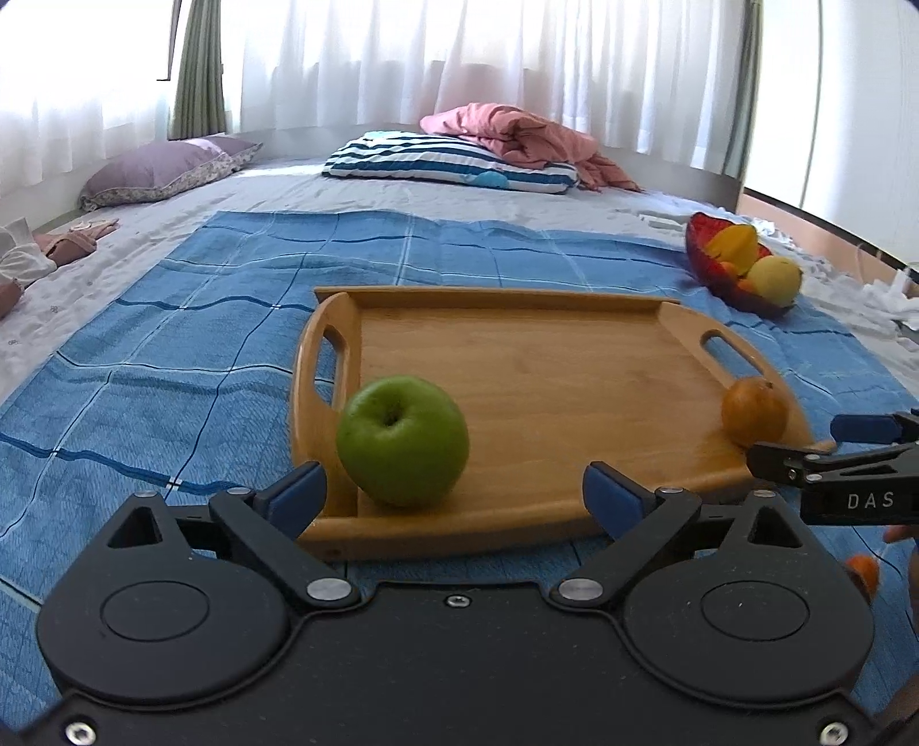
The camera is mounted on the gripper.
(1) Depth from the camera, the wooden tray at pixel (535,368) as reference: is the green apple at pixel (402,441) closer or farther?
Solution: Closer.
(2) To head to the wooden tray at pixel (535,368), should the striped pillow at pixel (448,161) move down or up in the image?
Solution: Down.
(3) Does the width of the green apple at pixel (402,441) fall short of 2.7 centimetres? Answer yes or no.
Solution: No.
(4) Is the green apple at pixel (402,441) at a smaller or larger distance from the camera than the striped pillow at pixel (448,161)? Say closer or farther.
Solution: Closer.
